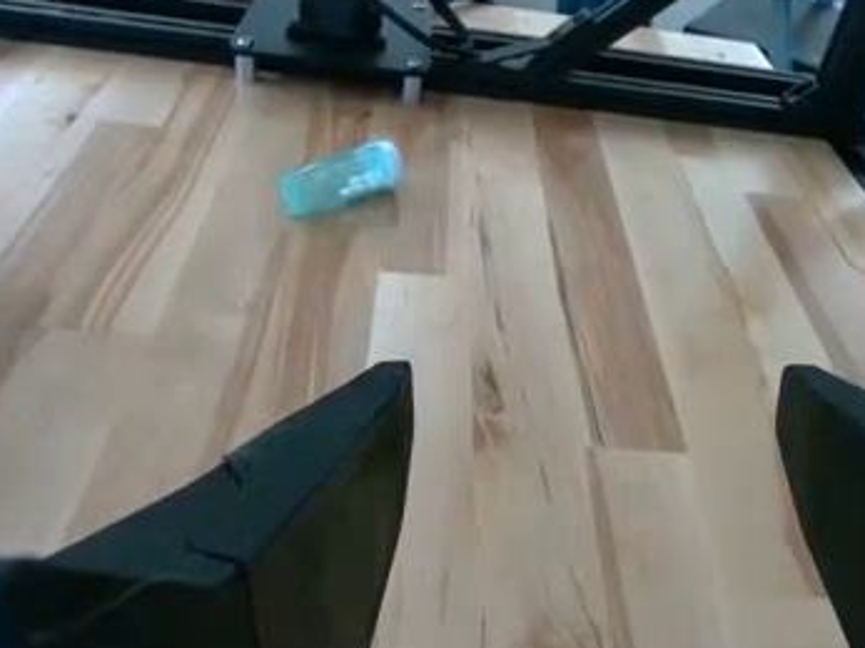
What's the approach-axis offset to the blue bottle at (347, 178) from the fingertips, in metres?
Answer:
0.312 metres.
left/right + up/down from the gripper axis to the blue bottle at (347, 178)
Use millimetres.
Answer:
110 millimetres to the left, 46 millimetres down.
